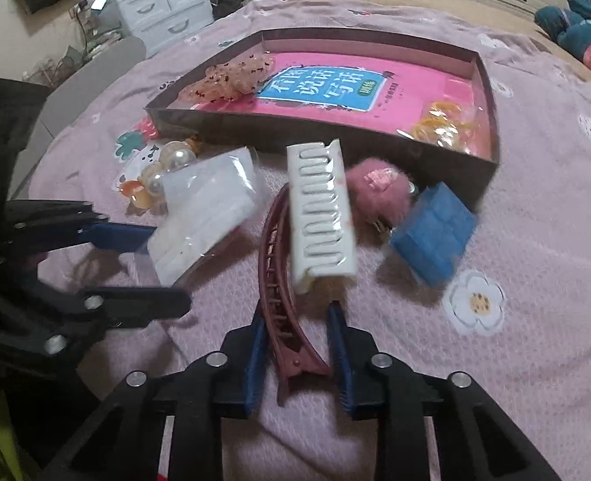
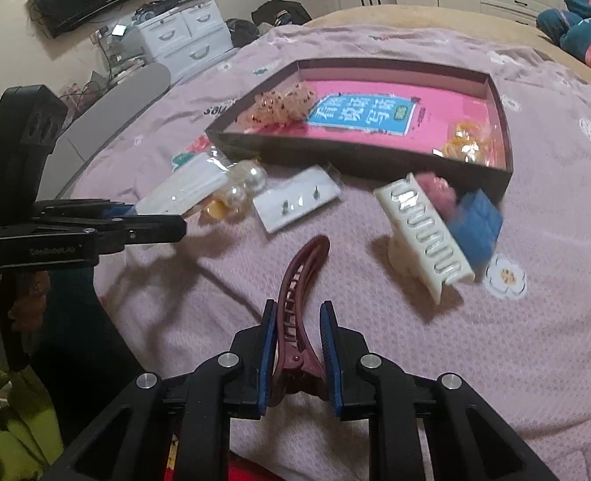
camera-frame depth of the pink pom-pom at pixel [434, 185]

It's 0.158 m away.

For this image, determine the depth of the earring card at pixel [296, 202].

The earring card at pixel [296, 202] sits about 0.205 m away.

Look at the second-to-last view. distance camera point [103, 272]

Its depth is about 0.163 m.

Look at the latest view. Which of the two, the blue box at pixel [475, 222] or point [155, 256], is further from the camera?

Point [155, 256] is further away.

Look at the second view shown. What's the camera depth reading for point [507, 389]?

Point [507, 389] sits about 0.092 m away.

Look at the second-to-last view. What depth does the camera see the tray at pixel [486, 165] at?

0.112 m or so.

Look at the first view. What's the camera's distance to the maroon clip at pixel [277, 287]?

Roughly 0.116 m from the viewpoint.

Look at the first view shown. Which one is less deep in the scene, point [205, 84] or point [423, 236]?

Point [423, 236] is closer.

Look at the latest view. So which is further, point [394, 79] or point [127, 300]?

Looks like point [394, 79].

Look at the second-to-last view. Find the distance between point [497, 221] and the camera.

About 0.129 m.

